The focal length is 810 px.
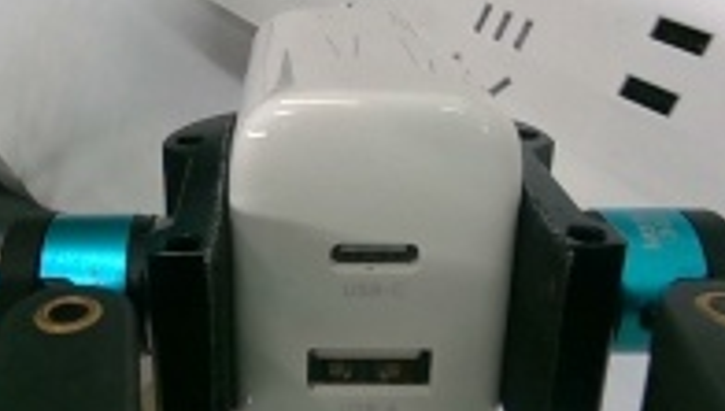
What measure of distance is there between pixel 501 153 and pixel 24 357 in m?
0.05

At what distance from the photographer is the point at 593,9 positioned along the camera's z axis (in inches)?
7.43

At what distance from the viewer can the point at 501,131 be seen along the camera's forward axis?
0.276 ft

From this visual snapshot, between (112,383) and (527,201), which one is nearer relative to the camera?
(112,383)

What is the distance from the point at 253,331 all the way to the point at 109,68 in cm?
29.5

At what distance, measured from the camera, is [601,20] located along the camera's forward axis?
0.615 feet

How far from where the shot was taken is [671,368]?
0.239 ft

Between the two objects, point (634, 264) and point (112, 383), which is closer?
point (112, 383)

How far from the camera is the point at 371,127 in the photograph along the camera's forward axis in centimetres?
8.1

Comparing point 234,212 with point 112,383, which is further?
point 234,212

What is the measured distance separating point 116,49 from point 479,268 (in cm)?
30.1

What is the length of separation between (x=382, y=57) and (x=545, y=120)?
0.348 feet

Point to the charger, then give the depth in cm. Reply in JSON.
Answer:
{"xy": [371, 283], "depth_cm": 8.8}

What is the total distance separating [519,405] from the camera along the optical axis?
0.303 ft

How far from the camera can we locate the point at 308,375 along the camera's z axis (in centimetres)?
9.1

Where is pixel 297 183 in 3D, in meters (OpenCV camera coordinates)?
(-0.007, -0.002, 0.083)

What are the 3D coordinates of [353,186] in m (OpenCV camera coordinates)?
(-0.001, -0.002, 0.083)

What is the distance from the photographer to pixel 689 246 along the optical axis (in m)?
0.09
